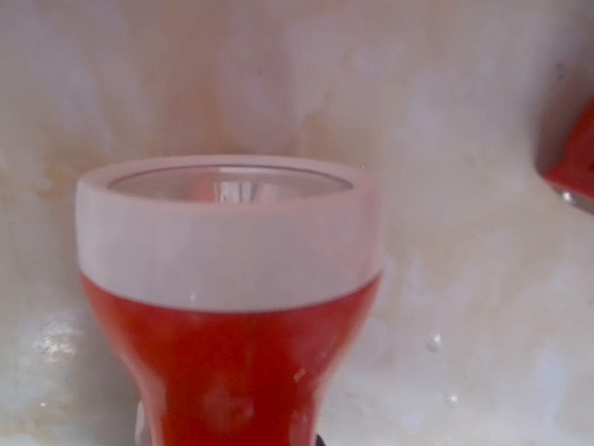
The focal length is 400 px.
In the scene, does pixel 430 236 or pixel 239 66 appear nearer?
pixel 239 66

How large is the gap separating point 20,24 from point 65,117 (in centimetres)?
1.7

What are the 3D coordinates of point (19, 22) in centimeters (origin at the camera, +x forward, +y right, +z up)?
(6.9, -5.3, 3.6)

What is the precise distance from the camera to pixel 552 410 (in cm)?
13.2

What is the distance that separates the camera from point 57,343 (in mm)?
82

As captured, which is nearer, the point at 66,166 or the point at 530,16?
the point at 66,166

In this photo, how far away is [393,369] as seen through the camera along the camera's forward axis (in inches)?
4.39

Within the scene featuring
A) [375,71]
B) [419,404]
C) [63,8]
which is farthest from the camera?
[419,404]

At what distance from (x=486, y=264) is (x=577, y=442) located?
0.069m

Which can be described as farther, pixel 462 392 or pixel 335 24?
pixel 462 392

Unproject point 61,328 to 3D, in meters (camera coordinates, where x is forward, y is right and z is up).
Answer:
(0.082, -0.054, -0.023)

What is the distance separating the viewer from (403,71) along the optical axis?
9.6cm

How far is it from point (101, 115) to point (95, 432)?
0.072 meters

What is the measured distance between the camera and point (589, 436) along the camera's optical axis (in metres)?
0.138

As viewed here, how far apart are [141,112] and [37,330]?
0.052 m

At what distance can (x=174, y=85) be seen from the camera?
80 mm

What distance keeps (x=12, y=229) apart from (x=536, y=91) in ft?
0.406

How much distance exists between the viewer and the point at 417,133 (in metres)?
0.100

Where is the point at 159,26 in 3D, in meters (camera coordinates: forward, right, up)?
(0.077, -0.028, 0.037)

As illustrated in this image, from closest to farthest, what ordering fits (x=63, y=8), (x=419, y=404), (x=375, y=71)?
(x=63, y=8) → (x=375, y=71) → (x=419, y=404)

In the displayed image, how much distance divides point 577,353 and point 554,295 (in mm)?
21

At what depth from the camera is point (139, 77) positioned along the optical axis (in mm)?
78

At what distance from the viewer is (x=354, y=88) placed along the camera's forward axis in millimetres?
93
